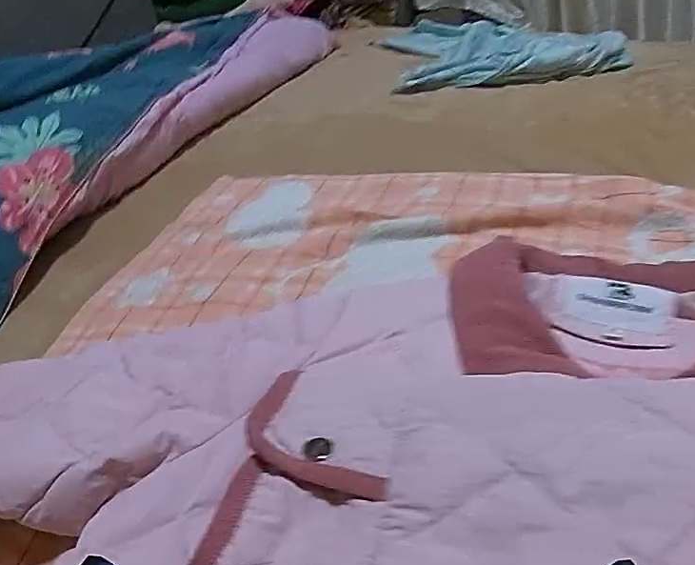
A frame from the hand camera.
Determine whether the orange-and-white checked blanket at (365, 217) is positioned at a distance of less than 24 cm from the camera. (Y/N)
N
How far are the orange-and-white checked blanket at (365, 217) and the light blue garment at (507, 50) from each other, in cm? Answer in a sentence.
Going straight from the orange-and-white checked blanket at (365, 217) to the light blue garment at (507, 50) covers 64.3 cm.
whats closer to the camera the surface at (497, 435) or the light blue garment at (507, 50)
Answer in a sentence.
Of the surface at (497, 435) and the light blue garment at (507, 50), the shallower in depth is the surface at (497, 435).
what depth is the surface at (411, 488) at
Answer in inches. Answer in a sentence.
The camera is separated from the surface at (411, 488) by 9.3 in.
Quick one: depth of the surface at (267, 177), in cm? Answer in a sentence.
The depth of the surface at (267, 177) is 70.2 cm.
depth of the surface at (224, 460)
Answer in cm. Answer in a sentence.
The surface at (224, 460) sits 28.5 cm from the camera.
